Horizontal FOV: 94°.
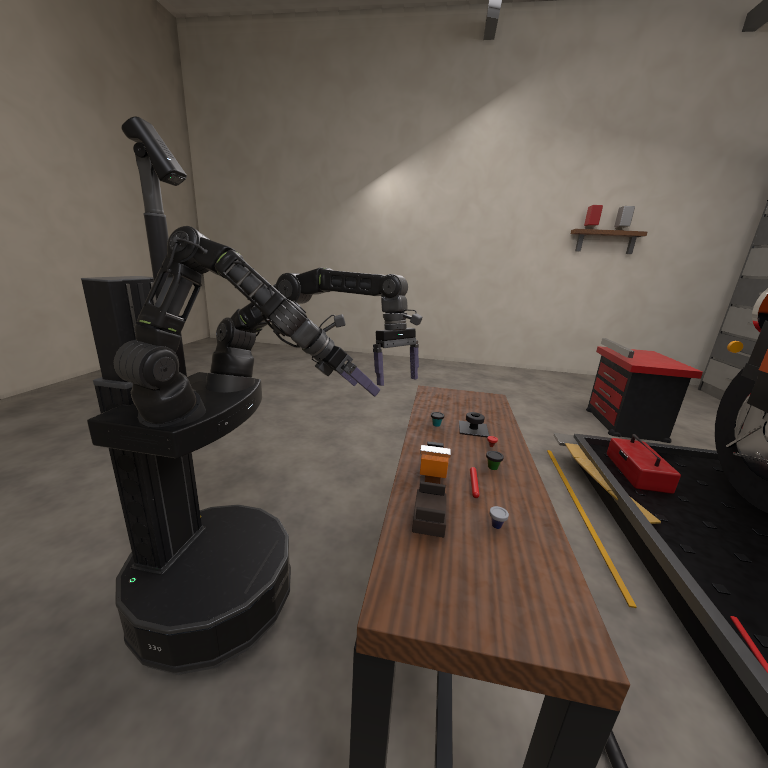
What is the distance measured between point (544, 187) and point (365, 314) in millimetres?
2796

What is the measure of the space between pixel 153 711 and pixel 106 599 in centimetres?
54.6

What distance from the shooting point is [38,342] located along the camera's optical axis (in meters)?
3.38

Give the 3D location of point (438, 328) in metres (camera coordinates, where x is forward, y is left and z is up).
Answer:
(5.124, -0.791, 0.806)

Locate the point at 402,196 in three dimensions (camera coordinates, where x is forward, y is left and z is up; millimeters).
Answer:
(4661, -244, 2476)

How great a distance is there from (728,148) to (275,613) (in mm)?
6097

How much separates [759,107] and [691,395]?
10.408 ft

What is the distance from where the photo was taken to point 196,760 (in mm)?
988

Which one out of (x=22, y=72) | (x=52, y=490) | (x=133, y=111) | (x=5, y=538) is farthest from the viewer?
(x=133, y=111)

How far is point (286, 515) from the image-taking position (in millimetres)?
1938

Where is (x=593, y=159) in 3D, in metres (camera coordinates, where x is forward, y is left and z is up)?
(4.186, -2.485, 2.663)

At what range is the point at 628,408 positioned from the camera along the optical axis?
119.29 inches

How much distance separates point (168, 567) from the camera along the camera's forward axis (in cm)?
127.9

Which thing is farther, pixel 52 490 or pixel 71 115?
pixel 71 115

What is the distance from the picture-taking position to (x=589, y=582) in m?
1.63

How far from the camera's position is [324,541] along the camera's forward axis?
1776mm

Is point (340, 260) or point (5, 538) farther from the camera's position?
point (340, 260)

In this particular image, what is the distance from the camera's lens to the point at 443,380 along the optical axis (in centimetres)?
435.2

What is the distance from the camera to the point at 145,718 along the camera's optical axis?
1.07m

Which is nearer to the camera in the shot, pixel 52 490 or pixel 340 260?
pixel 52 490

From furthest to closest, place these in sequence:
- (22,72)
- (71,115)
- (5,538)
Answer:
(71,115)
(22,72)
(5,538)

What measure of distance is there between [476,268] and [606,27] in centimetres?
273.0

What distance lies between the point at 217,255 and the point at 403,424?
2.44 metres
